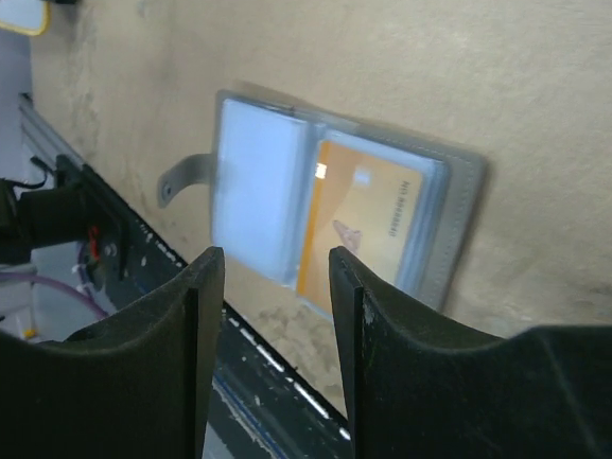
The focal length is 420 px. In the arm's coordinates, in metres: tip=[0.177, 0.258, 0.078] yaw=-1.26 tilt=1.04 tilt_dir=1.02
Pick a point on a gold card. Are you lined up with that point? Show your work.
Gold card: pixel (365, 196)
Going straight down, the gripper lands at: (370, 230)
Error right in the picture ≈ -0.003 m
Error up in the picture ≈ 0.015 m
Picture right, in the arm's axes = (cos(yaw), sin(yaw)) = (cos(-1.26), sin(-1.26)) = (0.306, -0.952)
Picture up, in the arm's axes = (-sin(yaw), cos(yaw)) = (0.952, 0.306)
Move = error right · picture right + error up · picture up = -0.003 · (0.306, -0.952) + 0.015 · (0.952, 0.306) = (0.013, 0.007) m
Goal = tip + move = (0.177, 0.258) + (0.013, 0.007) = (0.190, 0.265) m
Length of the move = √(0.013² + 0.007²) = 0.015 m
Lined up (within 0.02 m)? 0.015 < 0.02, so yes
